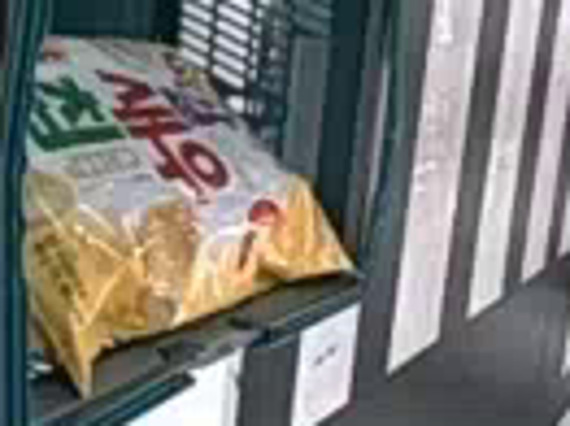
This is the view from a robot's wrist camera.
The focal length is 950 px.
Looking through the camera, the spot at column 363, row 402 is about 322.1 centimetres away.
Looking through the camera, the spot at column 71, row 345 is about 33.7 centimetres away.
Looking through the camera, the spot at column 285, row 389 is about 263.9 centimetres away.
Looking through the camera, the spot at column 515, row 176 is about 451.9 centimetres away.
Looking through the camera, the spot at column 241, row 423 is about 244.7 centimetres away.
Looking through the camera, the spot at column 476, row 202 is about 399.3 centimetres away.
